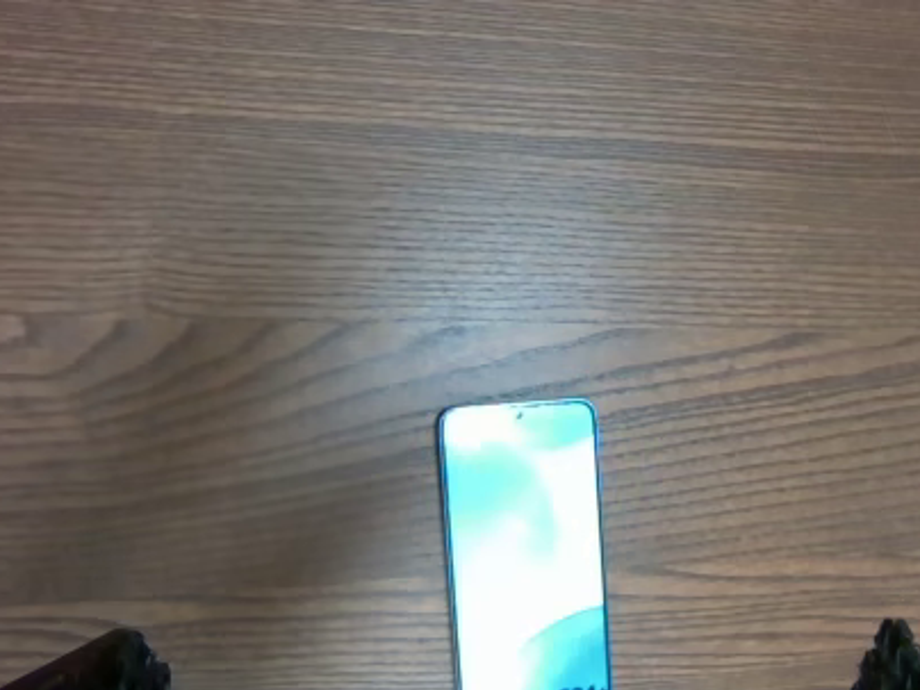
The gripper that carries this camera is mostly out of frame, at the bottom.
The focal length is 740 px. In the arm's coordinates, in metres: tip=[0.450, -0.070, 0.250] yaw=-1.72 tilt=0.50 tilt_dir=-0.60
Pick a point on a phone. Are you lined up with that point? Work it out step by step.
Phone: at (520, 447)
Spot straight below the gripper: (389, 476)
Offset right in the image: about 0.060 m
Offset up in the image: about 0.014 m
Image right, in the arm's axes = (cos(yaw), sin(yaw)) = (cos(-1.72), sin(-1.72)) = (-0.149, -0.989)
Image up, in the arm's axes = (-sin(yaw), cos(yaw)) = (0.989, -0.149)
Move = offset right * image right + offset up * image up = 0.060 * (-0.149, -0.989) + 0.014 * (0.989, -0.149) = (0.005, -0.061) m
New position = tip + move = (0.450, -0.070) + (0.005, -0.061) = (0.455, -0.131) m
Distance to move = sqrt(0.005^2 + (-0.061)^2) = 0.061 m
Lined up (within 0.02 m)? 0.061 >= 0.02, so no
